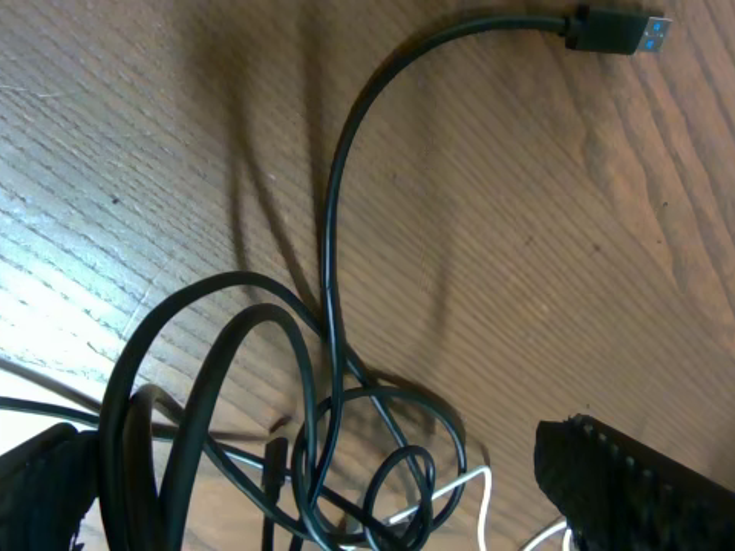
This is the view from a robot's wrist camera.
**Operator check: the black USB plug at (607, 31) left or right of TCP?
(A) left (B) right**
(B) right

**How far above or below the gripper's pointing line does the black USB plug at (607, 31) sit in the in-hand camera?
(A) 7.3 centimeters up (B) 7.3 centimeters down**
(A) 7.3 centimeters up

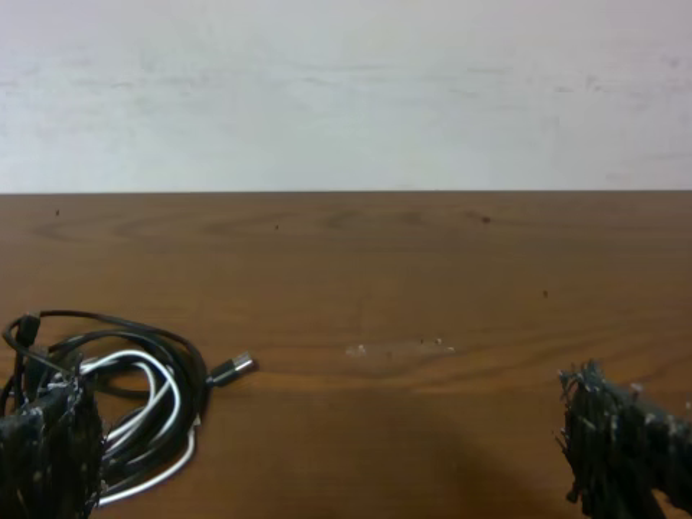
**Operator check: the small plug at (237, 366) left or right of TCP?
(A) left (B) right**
(A) left

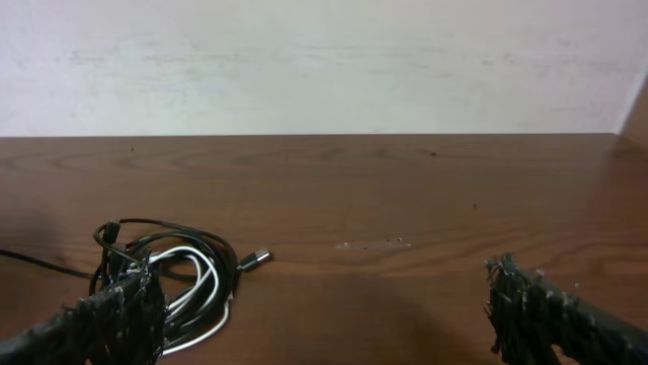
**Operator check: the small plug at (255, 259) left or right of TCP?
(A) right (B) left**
(B) left

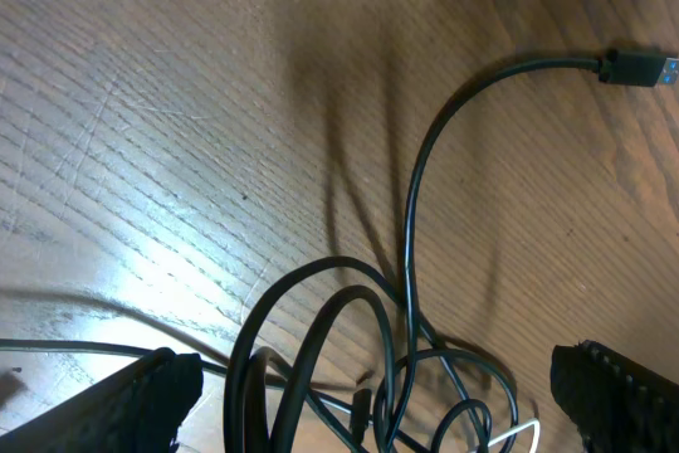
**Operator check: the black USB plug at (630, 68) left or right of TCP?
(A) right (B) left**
(A) right

